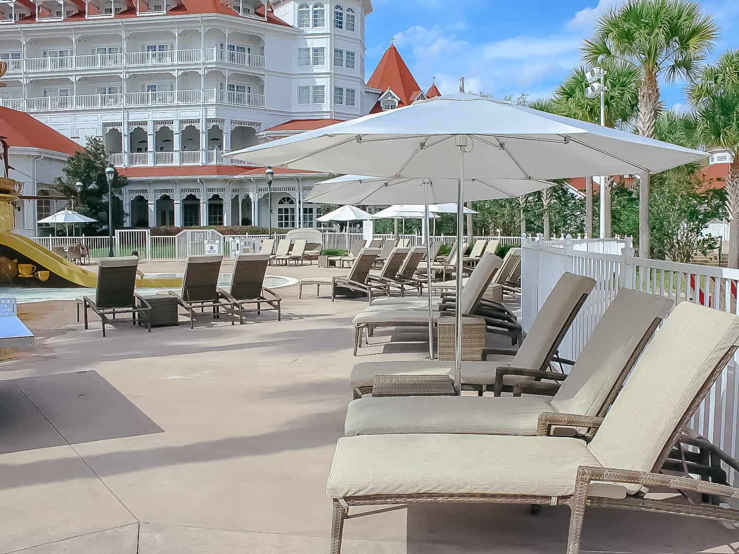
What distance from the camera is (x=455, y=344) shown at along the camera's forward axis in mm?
6007

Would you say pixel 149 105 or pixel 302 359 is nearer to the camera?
pixel 302 359

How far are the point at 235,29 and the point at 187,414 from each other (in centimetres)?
4215

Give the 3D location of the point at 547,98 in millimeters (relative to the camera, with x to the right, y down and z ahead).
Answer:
(8026, -8085, 30955)

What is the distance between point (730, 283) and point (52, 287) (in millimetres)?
15299

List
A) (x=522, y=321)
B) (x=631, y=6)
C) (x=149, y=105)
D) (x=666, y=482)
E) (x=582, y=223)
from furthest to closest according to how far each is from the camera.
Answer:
(x=149, y=105)
(x=582, y=223)
(x=631, y=6)
(x=522, y=321)
(x=666, y=482)

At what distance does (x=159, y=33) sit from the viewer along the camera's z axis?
43.7 meters

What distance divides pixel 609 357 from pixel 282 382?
11.0 ft

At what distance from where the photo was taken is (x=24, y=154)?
36417 millimetres

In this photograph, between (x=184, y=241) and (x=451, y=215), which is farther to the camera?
(x=451, y=215)

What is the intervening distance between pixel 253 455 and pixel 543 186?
4847mm

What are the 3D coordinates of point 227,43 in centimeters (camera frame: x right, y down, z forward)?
(-876, -1440, 4266)

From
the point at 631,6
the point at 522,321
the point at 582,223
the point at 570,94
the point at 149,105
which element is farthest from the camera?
the point at 149,105

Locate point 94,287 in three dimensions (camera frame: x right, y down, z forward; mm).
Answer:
(-6339, 241, 16080)

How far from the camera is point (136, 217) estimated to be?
44784 mm

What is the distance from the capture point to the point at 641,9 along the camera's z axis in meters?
18.4

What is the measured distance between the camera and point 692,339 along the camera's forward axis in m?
2.85

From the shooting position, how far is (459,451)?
300 centimetres

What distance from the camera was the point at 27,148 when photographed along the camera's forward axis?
118ft

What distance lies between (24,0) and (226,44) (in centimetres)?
1437

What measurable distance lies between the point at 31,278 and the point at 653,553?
51.1 ft

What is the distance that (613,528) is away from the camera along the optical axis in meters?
3.22
